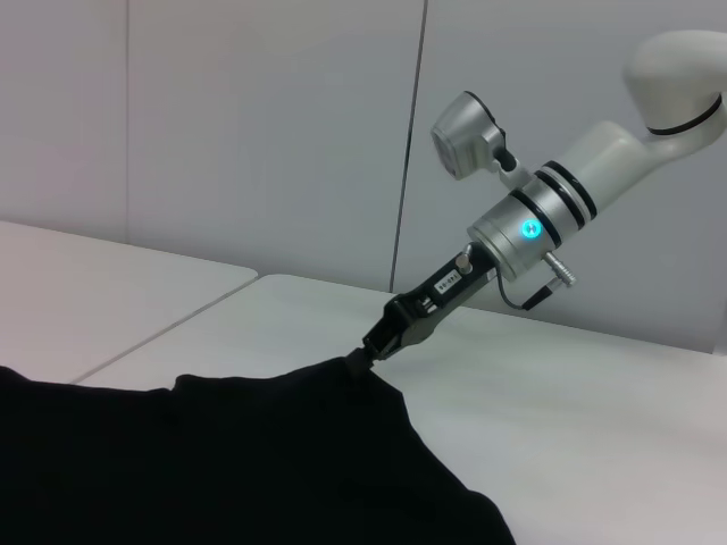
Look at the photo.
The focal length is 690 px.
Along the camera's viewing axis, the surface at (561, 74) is 75.4 cm out.
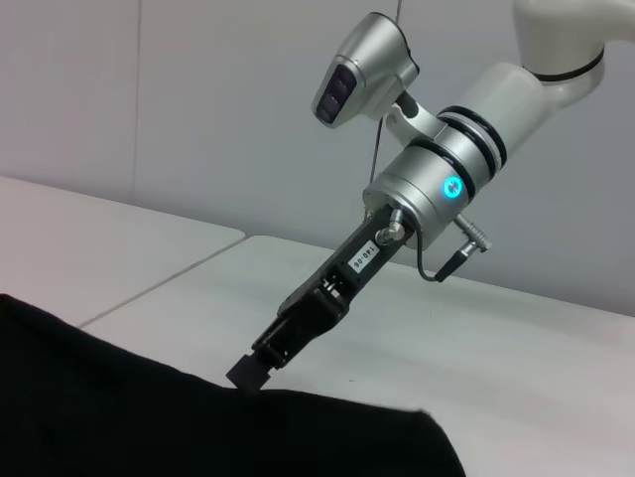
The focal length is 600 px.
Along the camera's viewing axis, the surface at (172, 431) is 41.4 cm out.
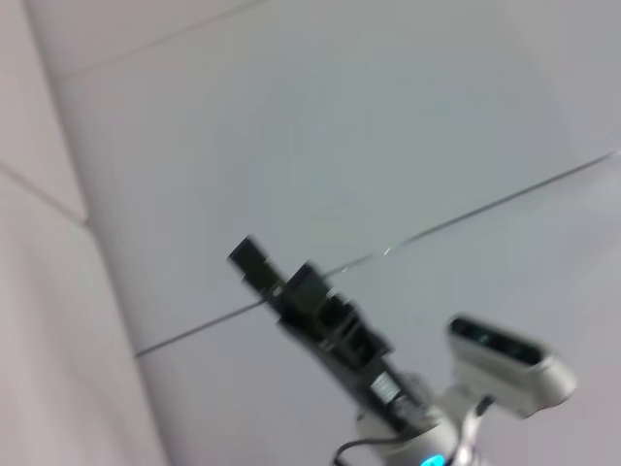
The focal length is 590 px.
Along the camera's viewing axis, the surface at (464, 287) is 69.8 cm out.
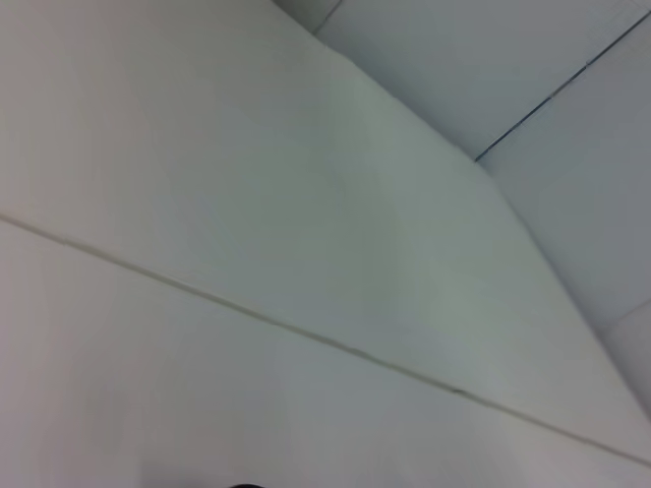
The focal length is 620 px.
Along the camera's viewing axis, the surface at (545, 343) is 68.0 cm out.
